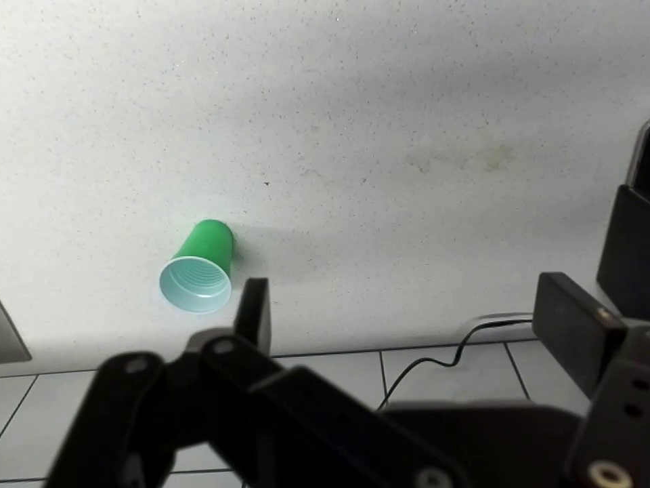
camera to the surface at (x=502, y=161) longer than camera to the surface at (x=445, y=416)? Yes.
How far is the surface at (x=101, y=158) from where the picture was taken (centimetres)? Digits only. 64.4
Determine the distance from the surface at (x=542, y=309) to the surface at (x=49, y=459). Use centimetres. Digits only. 79.7
How far does the camera sit from the surface at (x=338, y=266) (centimetres)? Digits only. 73.8
Estimate the real-world distance between the surface at (x=101, y=158) and the surface at (x=445, y=416). Use centimetres. Digits only. 65.1
